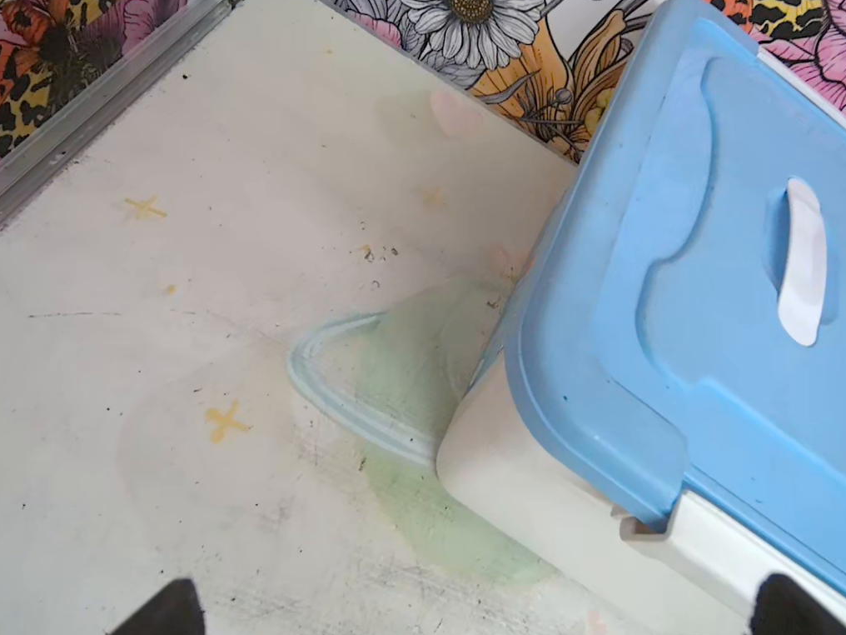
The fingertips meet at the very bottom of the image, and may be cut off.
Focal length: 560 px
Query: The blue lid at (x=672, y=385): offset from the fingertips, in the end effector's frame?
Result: right: 71mm / down: 38mm / forward: 114mm
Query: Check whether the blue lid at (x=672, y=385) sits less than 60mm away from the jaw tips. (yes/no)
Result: no
